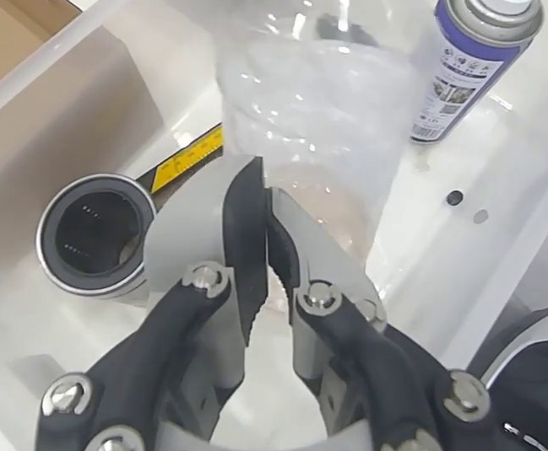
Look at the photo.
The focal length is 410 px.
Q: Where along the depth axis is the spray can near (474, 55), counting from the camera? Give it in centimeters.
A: 16.6
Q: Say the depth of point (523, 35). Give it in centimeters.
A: 15.7
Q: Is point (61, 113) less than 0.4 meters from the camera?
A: yes
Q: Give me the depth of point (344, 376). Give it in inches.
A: 3.3
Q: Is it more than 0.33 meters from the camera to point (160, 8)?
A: no
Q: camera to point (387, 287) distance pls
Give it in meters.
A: 0.226
